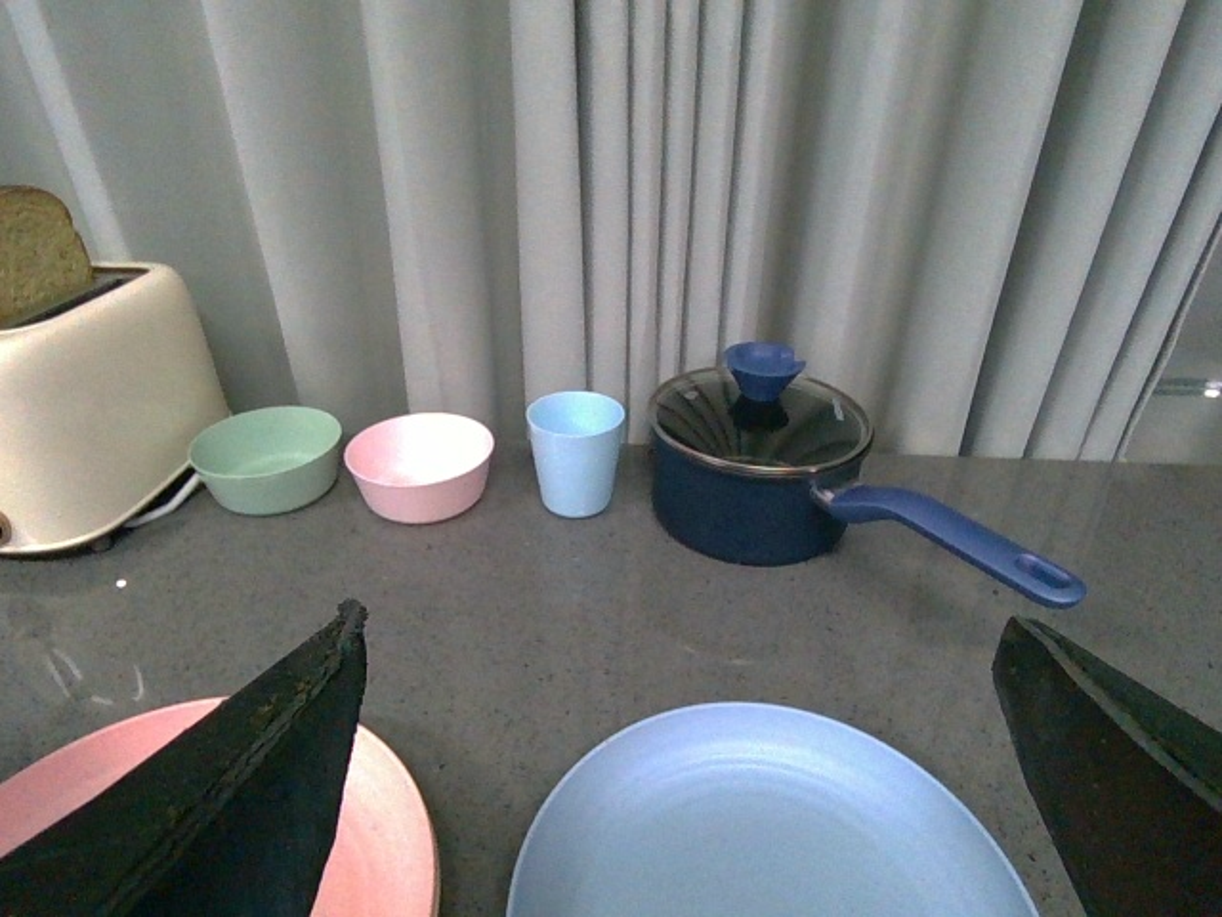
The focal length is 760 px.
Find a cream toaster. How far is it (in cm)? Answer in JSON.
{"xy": [107, 377], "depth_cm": 54.7}
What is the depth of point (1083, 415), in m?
0.660
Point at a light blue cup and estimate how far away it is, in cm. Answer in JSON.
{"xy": [575, 491], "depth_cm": 58.3}
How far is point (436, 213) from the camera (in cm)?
59.1
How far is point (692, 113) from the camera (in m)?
0.536
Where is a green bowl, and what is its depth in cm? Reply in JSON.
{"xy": [281, 444], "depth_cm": 66.6}
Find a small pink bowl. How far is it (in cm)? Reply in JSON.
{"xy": [417, 467], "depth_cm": 65.1}
